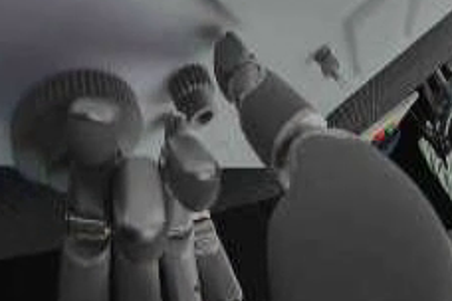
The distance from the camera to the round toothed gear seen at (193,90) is 12.0 cm.
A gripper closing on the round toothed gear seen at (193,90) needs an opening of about 2.0 cm.
